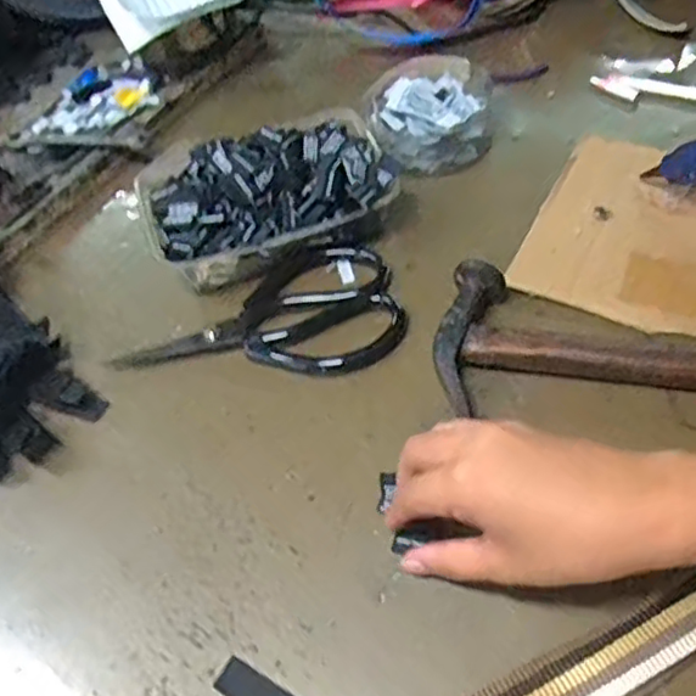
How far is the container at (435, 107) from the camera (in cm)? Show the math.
Endpoints: (363, 114), (490, 114)
Actual size: about 9.9 cm
Size in the image = 490 - 363 = 127 px
Focal length: about 740 px
Distance = focal length * actual size / size in the image = 740 * 9.9 / 127 = 57.7 cm
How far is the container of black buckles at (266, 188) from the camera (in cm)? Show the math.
Endpoints: (149, 242), (382, 153)
Actual size: about 17.5 cm
Size in the image = sqrt((382 - 149)^2 + (242 - 153)^2) = 249 px
Distance = focal length * actual size / size in the image = 740 * 17.5 / 249 = 52.0 cm
